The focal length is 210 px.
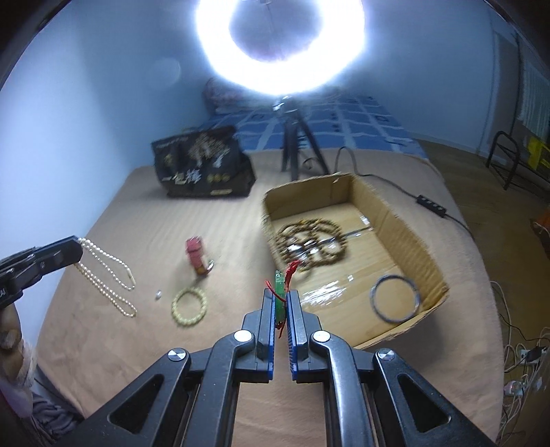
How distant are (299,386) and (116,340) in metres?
0.30

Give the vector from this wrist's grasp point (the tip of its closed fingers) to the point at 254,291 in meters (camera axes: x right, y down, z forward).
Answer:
(-0.032, 0.036, 0.155)

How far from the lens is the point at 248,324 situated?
0.09m

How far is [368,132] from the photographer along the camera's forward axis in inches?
25.52

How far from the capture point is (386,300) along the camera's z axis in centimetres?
23.9

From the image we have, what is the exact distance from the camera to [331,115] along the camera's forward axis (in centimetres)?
80.3

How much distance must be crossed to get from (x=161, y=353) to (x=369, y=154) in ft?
2.05

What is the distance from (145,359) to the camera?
8.90 inches

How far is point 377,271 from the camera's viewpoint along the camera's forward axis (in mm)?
271

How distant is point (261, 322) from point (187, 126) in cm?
109.7

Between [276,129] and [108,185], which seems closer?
[108,185]

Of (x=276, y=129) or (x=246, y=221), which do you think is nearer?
(x=246, y=221)

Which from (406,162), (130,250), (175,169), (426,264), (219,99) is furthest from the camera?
(219,99)

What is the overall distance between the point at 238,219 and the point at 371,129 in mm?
639

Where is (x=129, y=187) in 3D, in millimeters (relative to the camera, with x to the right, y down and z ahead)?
(-494, -172, 567)

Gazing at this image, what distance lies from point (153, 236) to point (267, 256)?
0.26 metres

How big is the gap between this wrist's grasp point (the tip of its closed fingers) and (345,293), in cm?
16.0

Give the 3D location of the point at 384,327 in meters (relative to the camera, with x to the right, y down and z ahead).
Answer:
(0.131, 0.108, 0.217)

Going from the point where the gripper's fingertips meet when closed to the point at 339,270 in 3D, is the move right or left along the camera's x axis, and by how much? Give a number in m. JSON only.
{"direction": "right", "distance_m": 0.086}

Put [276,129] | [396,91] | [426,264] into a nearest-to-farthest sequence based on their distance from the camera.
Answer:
[426,264] < [276,129] < [396,91]

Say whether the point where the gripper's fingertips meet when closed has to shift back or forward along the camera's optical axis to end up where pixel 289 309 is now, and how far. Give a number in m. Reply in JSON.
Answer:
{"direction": "back", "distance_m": 0.031}

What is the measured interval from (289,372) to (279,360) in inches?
0.76

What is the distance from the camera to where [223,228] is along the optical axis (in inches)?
14.89

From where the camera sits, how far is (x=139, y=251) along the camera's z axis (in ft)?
1.21

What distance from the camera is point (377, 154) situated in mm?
498

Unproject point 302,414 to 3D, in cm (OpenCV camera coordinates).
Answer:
(2.8, 19.2, 17.1)

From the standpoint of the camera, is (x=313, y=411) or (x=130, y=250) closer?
(x=313, y=411)
